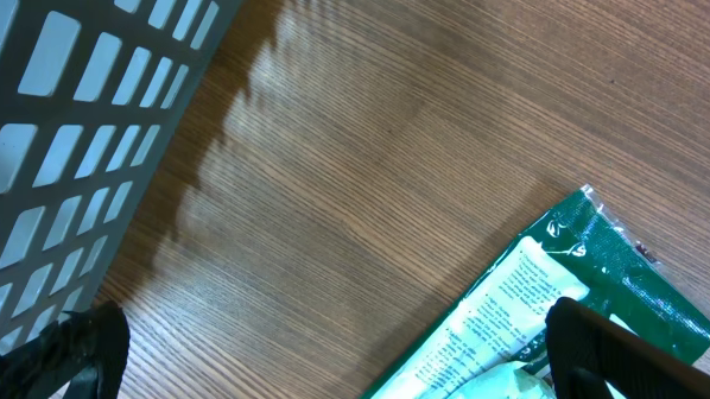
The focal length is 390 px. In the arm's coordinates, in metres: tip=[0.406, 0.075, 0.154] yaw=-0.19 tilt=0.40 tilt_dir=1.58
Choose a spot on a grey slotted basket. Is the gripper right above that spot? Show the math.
Grey slotted basket: pixel (93, 42)
Going straight down, the gripper lands at: (365, 220)
Error right in the picture ≈ -0.097 m
Error up in the picture ≈ 0.082 m
Picture right, in the arm's axes = (cos(yaw), sin(yaw)) = (cos(-0.19), sin(-0.19)) = (0.982, -0.189)
Picture up, in the arm's axes = (-sin(yaw), cos(yaw)) = (0.189, 0.982)
Move = error right · picture right + error up · picture up = -0.097 · (0.982, -0.189) + 0.082 · (0.189, 0.982) = (-0.080, 0.099) m
New position = tip + move = (0.406, 0.075) + (-0.080, 0.099) = (0.326, 0.174) m
Distance to move = √((-0.080)² + 0.099²) = 0.127 m
Lined up (within 0.02 m)? 0.127 ≥ 0.02, so no
